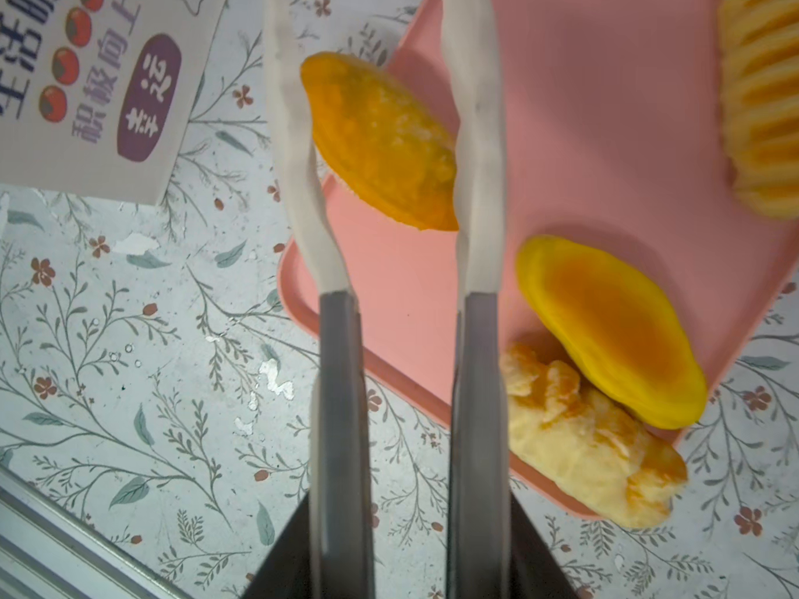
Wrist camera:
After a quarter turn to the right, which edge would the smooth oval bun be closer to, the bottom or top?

bottom

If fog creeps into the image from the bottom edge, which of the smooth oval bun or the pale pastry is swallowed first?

the pale pastry

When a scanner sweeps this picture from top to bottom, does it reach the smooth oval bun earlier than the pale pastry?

yes

